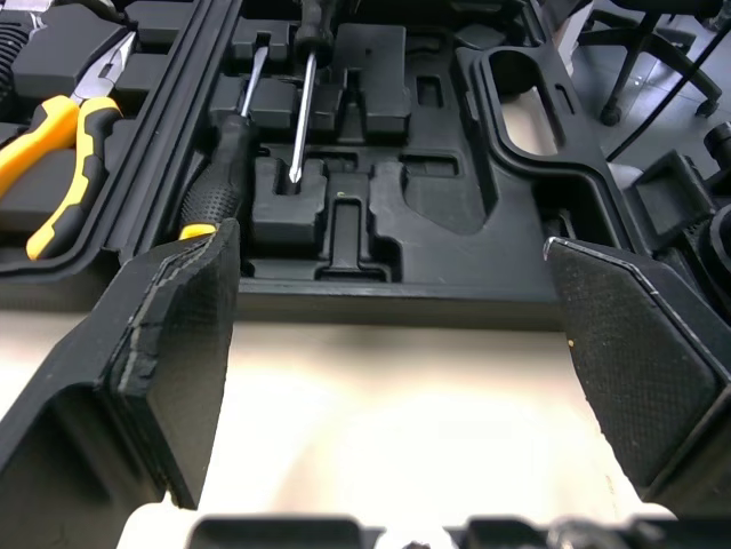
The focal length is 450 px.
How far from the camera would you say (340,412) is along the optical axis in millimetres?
162

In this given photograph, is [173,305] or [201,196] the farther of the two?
[201,196]

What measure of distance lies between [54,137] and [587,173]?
0.749ft

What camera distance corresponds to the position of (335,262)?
0.183 m

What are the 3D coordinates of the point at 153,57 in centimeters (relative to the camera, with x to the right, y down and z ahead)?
(-10.9, -11.1, 22.9)

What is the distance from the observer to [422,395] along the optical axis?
167 mm

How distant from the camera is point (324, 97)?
21.8 centimetres

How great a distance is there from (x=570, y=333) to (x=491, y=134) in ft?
0.431

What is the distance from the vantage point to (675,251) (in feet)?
0.585

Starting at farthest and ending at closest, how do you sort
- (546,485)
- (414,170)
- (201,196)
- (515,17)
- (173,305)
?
(515,17) > (414,170) > (201,196) > (546,485) > (173,305)

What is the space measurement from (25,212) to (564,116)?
231 millimetres

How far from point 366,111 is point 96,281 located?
0.137 m

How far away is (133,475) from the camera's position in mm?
62

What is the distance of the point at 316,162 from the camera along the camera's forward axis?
19.4 centimetres

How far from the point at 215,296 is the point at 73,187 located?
13.1cm

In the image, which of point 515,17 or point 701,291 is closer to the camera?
point 701,291

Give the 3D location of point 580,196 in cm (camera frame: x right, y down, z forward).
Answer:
(9.1, -3.3, 18.9)

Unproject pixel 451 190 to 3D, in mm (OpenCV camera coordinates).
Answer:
(39, -38, 204)

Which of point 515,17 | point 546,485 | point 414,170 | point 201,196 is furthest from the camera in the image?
point 515,17

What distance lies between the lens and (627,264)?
7.6cm

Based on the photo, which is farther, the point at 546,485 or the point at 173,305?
the point at 546,485

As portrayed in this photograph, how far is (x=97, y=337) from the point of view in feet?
0.191

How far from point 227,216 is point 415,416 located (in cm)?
10.1
